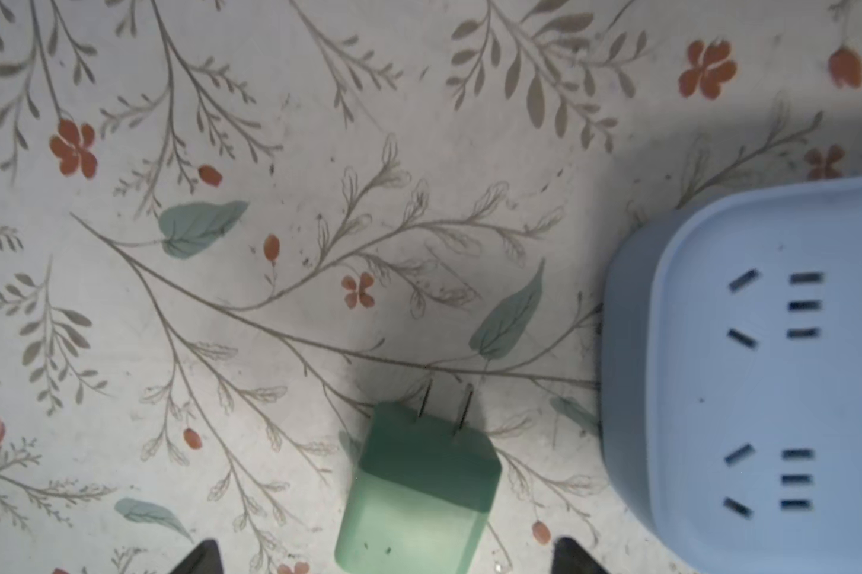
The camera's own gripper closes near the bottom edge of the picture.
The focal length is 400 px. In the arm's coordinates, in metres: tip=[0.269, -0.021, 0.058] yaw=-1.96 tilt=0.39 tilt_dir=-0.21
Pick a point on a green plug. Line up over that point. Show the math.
Green plug: at (426, 478)
Going straight down, the gripper lands at: (387, 517)
Offset right in the image: about 0.012 m
Offset up in the image: about 0.011 m
Image right, in the arm's axes = (cos(yaw), sin(yaw)) = (cos(-1.96), sin(-1.96)) = (-0.379, -0.925)
Image up, in the arm's axes = (-sin(yaw), cos(yaw)) = (0.925, -0.379)
Move = offset right * image right + offset up * image up = 0.012 * (-0.379, -0.925) + 0.011 * (0.925, -0.379) = (0.006, -0.015) m
Goal = tip + move = (0.269, -0.021) + (0.006, -0.015) = (0.275, -0.036) m
Distance to move = sqrt(0.006^2 + (-0.015)^2) = 0.016 m
Lined up to begin with (within 0.02 m)? 0.016 < 0.02, so yes
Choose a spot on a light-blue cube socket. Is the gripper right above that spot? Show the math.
Light-blue cube socket: at (778, 316)
Going straight down, the gripper lands at: (387, 517)
Offset right in the image: about 0.103 m
Offset up in the image: about 0.054 m
Image right, in the arm's axes = (cos(yaw), sin(yaw)) = (cos(-1.96), sin(-1.96)) = (-0.379, -0.925)
Image up, in the arm's axes = (-sin(yaw), cos(yaw)) = (0.925, -0.379)
Move = offset right * image right + offset up * image up = 0.103 * (-0.379, -0.925) + 0.054 * (0.925, -0.379) = (0.011, -0.116) m
Goal = tip + move = (0.269, -0.021) + (0.011, -0.116) = (0.280, -0.137) m
Distance to move = sqrt(0.011^2 + (-0.116)^2) = 0.117 m
Lined up (within 0.02 m)? 0.117 >= 0.02, so no
